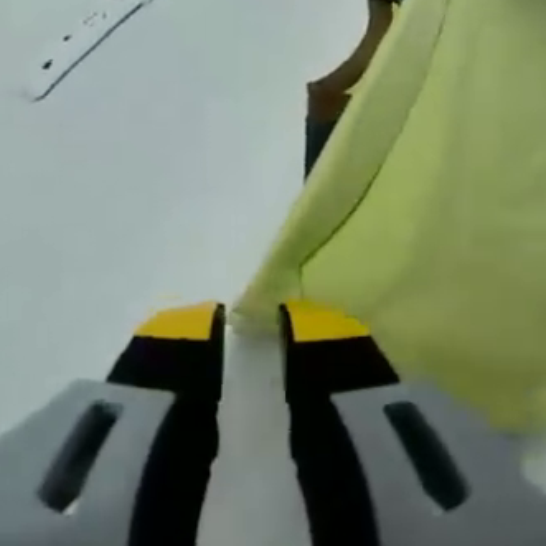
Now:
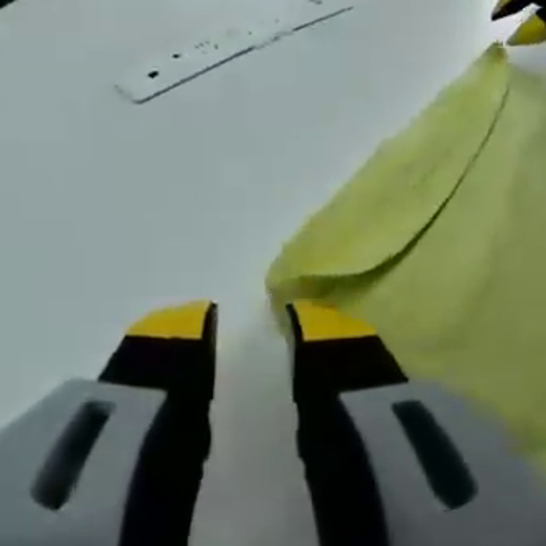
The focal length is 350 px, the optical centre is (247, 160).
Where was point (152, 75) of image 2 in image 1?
[47, 65]
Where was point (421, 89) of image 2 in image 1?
[339, 0]
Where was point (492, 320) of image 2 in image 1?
[469, 246]
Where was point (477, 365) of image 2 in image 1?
[462, 300]
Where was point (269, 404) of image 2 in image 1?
[247, 390]
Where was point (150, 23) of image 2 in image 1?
[46, 9]
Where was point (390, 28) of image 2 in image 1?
out of view
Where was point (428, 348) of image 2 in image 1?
[401, 294]
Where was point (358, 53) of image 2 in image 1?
out of view
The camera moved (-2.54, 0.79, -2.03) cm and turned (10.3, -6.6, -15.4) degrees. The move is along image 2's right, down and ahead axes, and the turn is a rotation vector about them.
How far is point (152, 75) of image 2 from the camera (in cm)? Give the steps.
In image 1: (47, 65)
Lens distortion: too large to triangulate
Depth by eye ≈ 31.1 cm
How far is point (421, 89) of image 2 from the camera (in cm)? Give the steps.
In image 1: (339, 0)
Lens distortion: too large to triangulate
Depth by eye ≈ 27.7 cm
